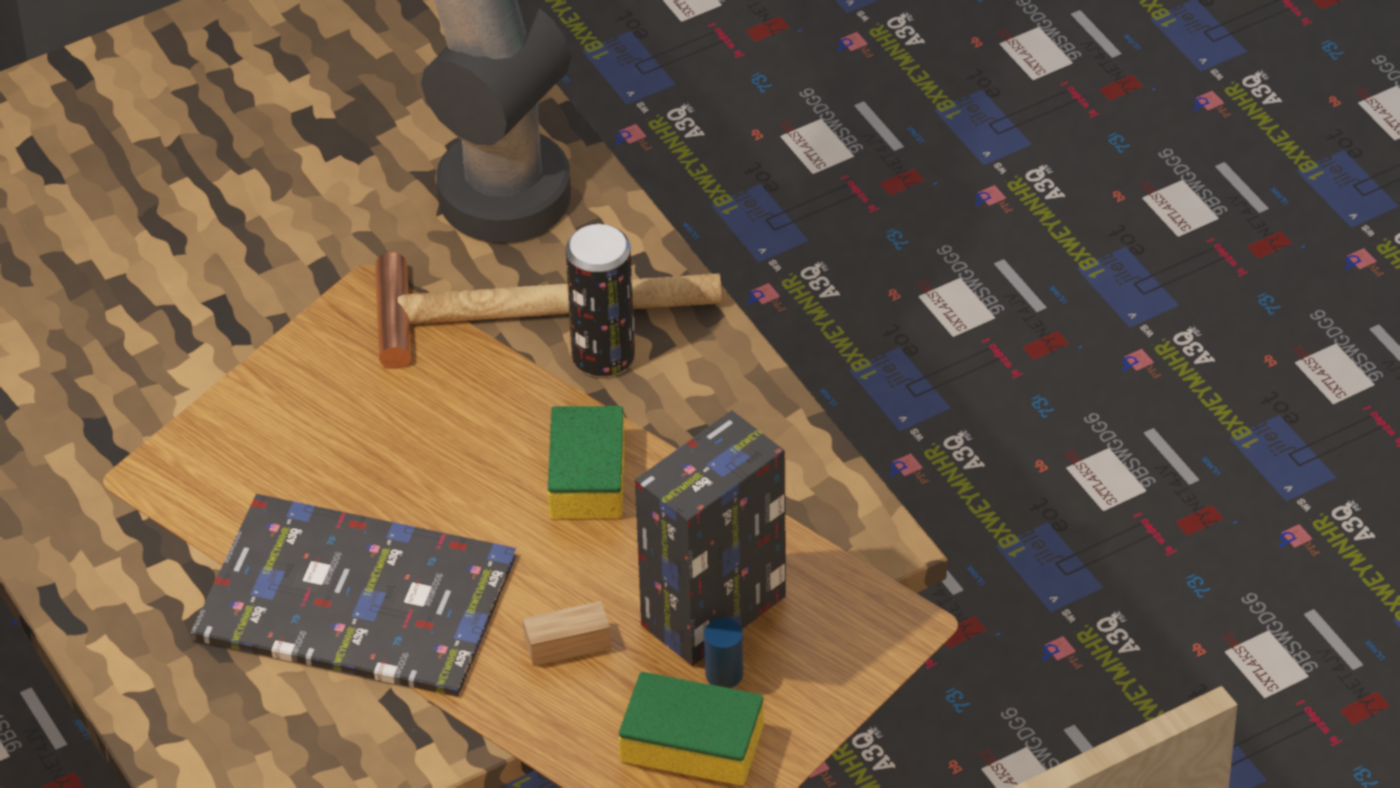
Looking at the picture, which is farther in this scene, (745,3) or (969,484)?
(745,3)

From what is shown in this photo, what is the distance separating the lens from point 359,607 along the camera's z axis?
12.196 ft

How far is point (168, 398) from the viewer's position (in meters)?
3.890

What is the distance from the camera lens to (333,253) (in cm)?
400.0

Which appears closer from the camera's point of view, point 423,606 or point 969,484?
point 423,606

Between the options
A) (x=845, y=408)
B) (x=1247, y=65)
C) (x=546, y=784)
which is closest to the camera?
(x=546, y=784)

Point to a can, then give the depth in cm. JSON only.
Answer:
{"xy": [600, 300], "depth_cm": 382.4}

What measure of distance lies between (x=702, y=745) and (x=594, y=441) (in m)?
0.324

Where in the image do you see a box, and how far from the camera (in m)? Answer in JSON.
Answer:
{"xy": [711, 534], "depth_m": 3.591}

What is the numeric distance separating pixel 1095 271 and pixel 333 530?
126.9 cm

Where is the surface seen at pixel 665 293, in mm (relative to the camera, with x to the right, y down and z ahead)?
(-29, -84, 3930)

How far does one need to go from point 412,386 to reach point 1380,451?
1.173 m

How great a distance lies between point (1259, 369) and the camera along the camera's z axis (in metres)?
4.709

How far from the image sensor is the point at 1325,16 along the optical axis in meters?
5.059

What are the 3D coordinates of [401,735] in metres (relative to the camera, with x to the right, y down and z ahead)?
(-0.231, 0.265, 3.644)

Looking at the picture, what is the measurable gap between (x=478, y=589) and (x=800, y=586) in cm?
25.6

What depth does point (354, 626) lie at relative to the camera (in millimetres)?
3704

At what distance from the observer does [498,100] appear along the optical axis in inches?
152.52

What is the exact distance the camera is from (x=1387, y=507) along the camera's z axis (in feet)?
15.032
